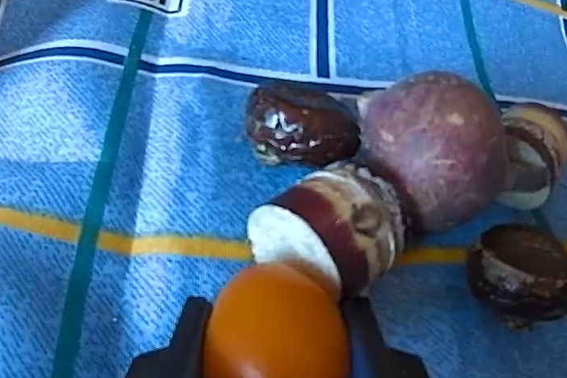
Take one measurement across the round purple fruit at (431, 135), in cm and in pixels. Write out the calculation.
Physical span ≈ 4.4 cm
Edge pixels: (393, 84), (485, 207)
Span in pixels = sqrt((485 - 393)^2 + (207 - 84)^2) = 154 px
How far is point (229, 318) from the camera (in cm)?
9.8
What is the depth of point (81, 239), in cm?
13.3
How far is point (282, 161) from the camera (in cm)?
15.4
